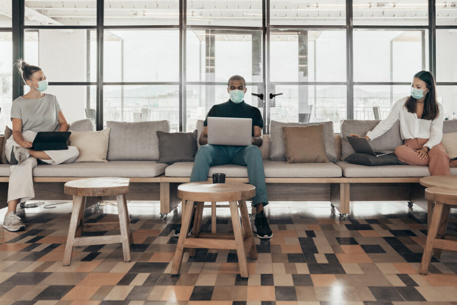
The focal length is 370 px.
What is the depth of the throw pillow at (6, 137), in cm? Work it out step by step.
Edges: (8, 126), (4, 163)
True span ≈ 34.8 cm
Span in the image = √((8 − 4)² + (163 − 126)²) = 37 px
Distance from the camera = focal length × true span / span in the image = 370 × 34.8 / 37 = 348.0 cm
